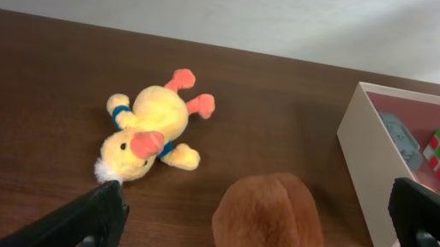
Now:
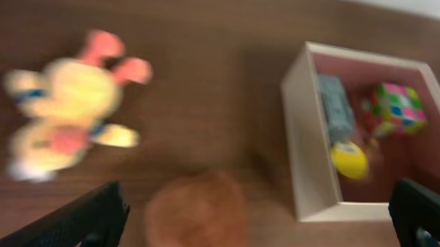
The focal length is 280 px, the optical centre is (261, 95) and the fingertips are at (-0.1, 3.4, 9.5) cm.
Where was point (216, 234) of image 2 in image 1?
[293, 213]
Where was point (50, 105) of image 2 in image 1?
[135, 118]
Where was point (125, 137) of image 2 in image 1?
[192, 157]
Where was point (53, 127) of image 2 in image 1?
[136, 132]
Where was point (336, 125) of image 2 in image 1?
[403, 149]
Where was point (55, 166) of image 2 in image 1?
[128, 169]
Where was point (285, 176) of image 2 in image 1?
[354, 213]
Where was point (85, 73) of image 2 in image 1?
[167, 93]
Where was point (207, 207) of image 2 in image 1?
[283, 187]
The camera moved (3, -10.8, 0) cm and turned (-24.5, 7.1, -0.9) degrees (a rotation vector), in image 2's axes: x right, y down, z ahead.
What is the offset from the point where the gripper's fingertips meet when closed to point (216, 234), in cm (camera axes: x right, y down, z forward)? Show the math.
Match in image 1: (293, 213)
Lens distortion: small
With the camera's turn undone = (293, 213) rotated by (24.5, -7.1, 0.9) degrees = (256, 87)
Disparity in y = 87 - 234 = -147 px
Pixels from centre = 87 - 95 = -8 px
Depth = (focal length * move down - pixels from centre * move ahead) / disparity = (280 * (-10.8) - (-8) * 0) / (-147) = (-3024 - 0) / (-147) = -3024 / (-147) = 20.6 cm
Right of the camera = (x - centre x) * depth / focal length = (216 - 261) * 20.6 / 280 = -3.3 cm
Down from the camera = (y - centre y) * depth / focal length = (234 - 95) * 20.6 / 280 = 10.2 cm
From the fingertips = (right, down, depth) - fingertips = (-3.3, 10.2, 20.6) - (-0.1, 3.4, 9.5) = (-3.2, 6.8, 11.1) cm
Between the fingers? no
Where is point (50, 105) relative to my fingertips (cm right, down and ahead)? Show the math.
Match in image 1: (135, 118)
Lens distortion: small
With the camera's turn undone = (135, 118) rotated by (24.5, -7.1, 0.9) degrees = (81, -11)
Disparity in y = -11 - 105 = -116 px
Pixels from centre = -11 - 95 = -106 px
Depth = (focal length * move down - pixels from centre * move ahead) / disparity = (280 * (-10.8) - (-106) * 0) / (-116) = (-3024 - 0) / (-116) = -3024 / (-116) = 26.1 cm
Right of the camera ~ -20.0 cm
Down from the camera ~ 0.9 cm
From the fingertips = (right, down, depth) - fingertips = (-20.0, 0.9, 26.1) - (-0.1, 3.4, 9.5) = (-19.9, -2.5, 16.6) cm
Between the fingers? no
